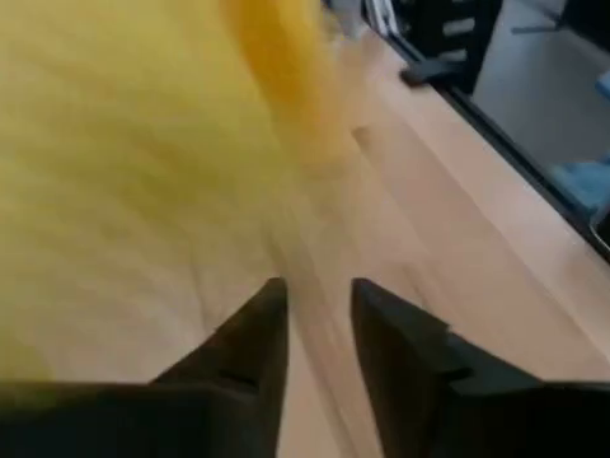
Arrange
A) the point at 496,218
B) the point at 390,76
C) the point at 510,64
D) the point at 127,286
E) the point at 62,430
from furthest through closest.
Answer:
the point at 510,64, the point at 390,76, the point at 496,218, the point at 127,286, the point at 62,430

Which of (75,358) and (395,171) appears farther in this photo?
(395,171)

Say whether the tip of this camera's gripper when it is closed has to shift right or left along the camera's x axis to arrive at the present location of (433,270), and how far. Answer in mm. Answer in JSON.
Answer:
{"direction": "right", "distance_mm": 74}

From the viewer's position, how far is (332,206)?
290 millimetres

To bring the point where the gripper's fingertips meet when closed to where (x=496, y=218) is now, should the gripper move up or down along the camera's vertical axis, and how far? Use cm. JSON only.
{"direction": "up", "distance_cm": 2.7}

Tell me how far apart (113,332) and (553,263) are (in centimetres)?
26.4

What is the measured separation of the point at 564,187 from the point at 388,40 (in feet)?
0.810

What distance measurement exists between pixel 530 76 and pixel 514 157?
1932 millimetres

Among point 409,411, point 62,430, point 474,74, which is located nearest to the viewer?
point 62,430

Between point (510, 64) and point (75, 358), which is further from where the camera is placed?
point (510, 64)

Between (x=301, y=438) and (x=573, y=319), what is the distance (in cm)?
16.2

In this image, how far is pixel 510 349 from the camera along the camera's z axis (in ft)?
0.733

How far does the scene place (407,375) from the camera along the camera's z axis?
71 mm

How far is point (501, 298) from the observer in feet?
0.793

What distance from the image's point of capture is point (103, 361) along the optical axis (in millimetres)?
218

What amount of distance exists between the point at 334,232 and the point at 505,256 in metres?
0.106

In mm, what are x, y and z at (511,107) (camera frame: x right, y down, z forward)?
(866, -511, 1775)

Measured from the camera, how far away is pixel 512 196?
0.959 feet

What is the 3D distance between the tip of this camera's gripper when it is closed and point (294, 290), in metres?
0.138

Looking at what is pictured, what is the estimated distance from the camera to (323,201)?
29.3 cm

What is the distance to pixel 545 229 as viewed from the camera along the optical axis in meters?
0.272

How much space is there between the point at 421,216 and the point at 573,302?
9.9 centimetres

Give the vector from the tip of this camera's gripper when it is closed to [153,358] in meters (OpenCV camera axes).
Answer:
(-0.088, 0.050, 0.111)

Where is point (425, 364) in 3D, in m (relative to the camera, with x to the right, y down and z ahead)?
(0.019, 0.021, 0.065)

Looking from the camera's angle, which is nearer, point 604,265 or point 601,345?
point 601,345

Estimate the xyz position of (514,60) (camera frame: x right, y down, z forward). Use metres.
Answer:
(1.004, -0.812, 2.034)

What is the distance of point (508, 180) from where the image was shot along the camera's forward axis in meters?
0.303
